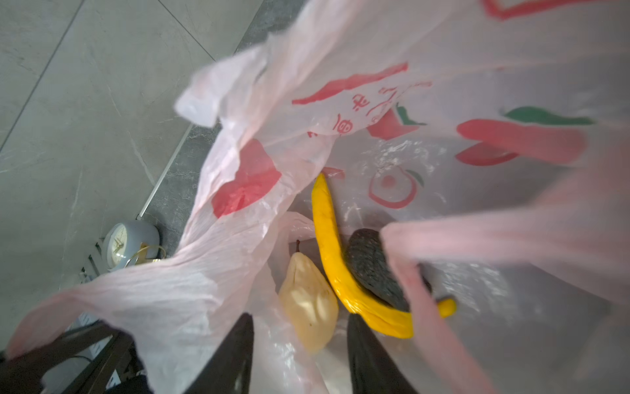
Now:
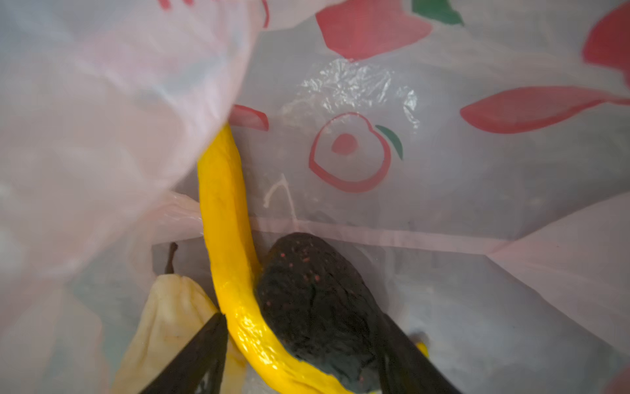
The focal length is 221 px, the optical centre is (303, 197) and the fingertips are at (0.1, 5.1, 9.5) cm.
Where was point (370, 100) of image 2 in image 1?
[400, 157]
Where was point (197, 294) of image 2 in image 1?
[312, 263]
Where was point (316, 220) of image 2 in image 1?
[375, 226]
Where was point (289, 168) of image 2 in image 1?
[358, 198]
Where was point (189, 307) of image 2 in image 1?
[309, 267]
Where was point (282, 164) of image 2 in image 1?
[354, 196]
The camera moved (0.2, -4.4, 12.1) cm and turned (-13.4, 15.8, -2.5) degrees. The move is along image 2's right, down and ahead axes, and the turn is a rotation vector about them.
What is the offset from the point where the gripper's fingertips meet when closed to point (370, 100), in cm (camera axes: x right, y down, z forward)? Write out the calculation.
Match in image 1: (400, 157)
Lens distortion: small
With the camera's turn undone = (400, 157) rotated by (13.4, -15.8, 2.5) degrees = (340, 109)
Disparity in x = 340 - 370 = -30 px
Pixels from centre = 340 - 303 = 37 px
Depth = (focal length × move right - pixels from centre × move ahead) / disparity = (221 × 0.2 - 37 × 12.1) / (-30) = (44.2 - 447.7) / (-30) = -403.5 / (-30) = 13.4 cm
Right of the camera ≈ 4.1 cm
Down from the camera ≈ -5.5 cm
From the fingertips = (right, down, depth) - fingertips = (4.1, -5.5, 13.4) - (0.1, 5.1, 9.5) = (4.0, -10.6, 3.9) cm
Between the fingers? no
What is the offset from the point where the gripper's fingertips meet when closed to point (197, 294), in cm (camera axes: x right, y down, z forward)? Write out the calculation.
Match in image 1: (312, 263)
Lens distortion: small
With the camera's turn undone = (312, 263) rotated by (13.4, -15.8, 2.5) degrees = (249, 209)
Disparity in y = 209 - 294 = -85 px
Pixels from centre = 209 - 197 = 12 px
Depth = (focal length × move down - pixels from centre × move ahead) / disparity = (221 × (-4.4) - 12 × 12.1) / (-85) = (-972.4 - 145.2) / (-85) = -1117.6 / (-85) = 13.1 cm
Right of the camera ≈ -6.3 cm
Down from the camera ≈ 5.4 cm
From the fingertips = (right, down, depth) - fingertips = (-6.3, 5.4, 13.1) - (0.1, 5.1, 9.5) = (-6.4, 0.3, 3.6) cm
Between the fingers? no
